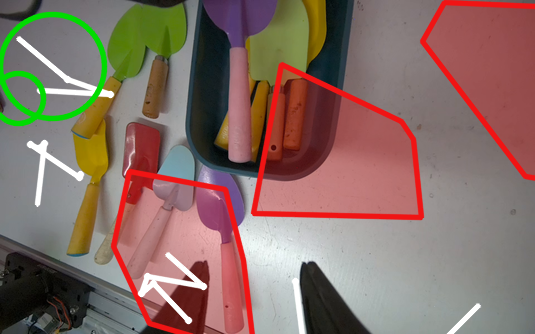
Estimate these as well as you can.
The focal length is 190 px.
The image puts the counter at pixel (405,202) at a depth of 23.0 centimeters.
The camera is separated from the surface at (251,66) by 24.2 centimeters.
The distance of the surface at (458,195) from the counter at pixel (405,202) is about 5.5 centimeters.
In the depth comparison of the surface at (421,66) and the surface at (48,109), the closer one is the surface at (421,66).
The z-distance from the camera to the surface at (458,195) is 21.9 centimeters.
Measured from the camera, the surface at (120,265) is 31.6 centimeters away.
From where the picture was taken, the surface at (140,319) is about 30.7 centimeters away.
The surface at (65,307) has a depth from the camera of 32.3 centimeters.
